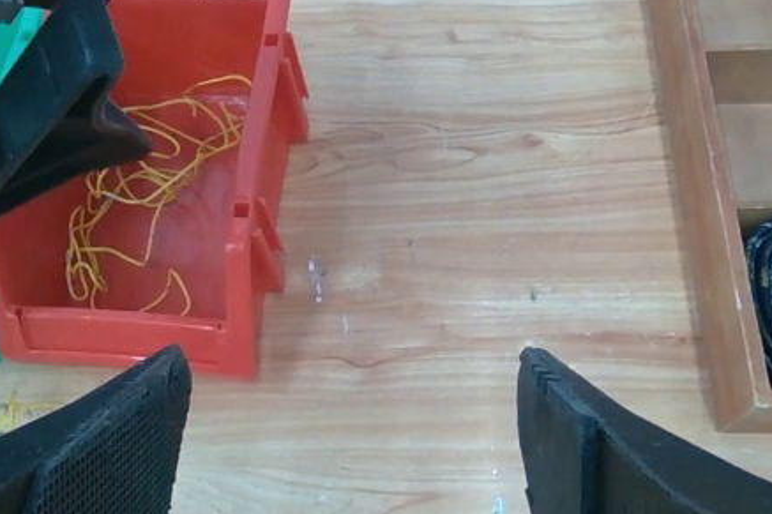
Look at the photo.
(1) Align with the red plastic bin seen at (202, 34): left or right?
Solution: left
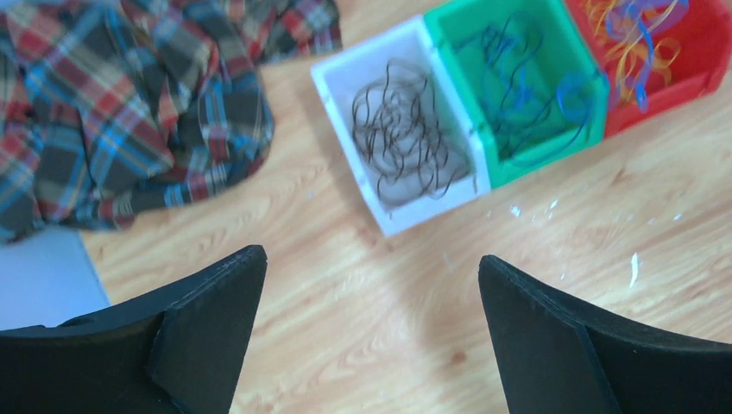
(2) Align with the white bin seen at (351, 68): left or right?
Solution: left
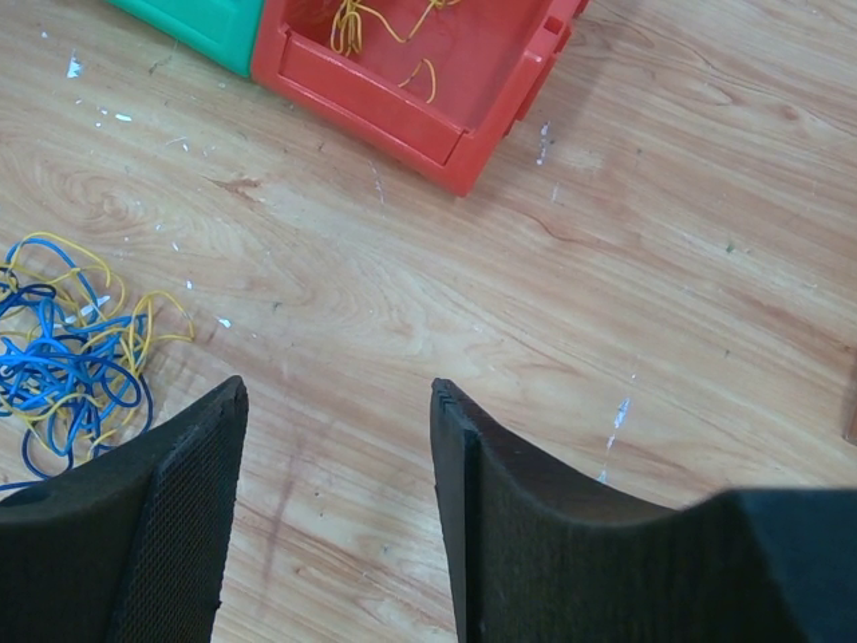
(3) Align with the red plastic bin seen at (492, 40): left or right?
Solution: right
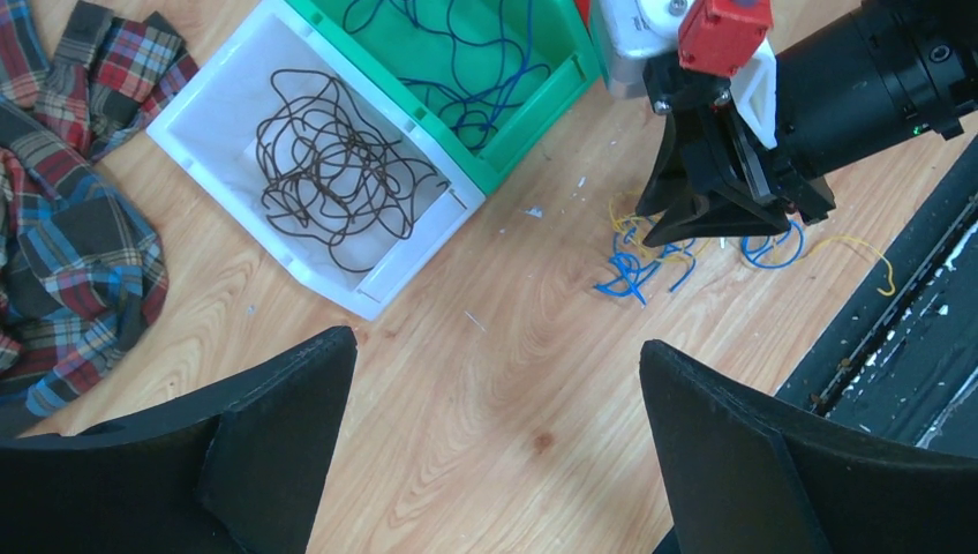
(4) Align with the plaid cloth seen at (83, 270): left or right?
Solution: left
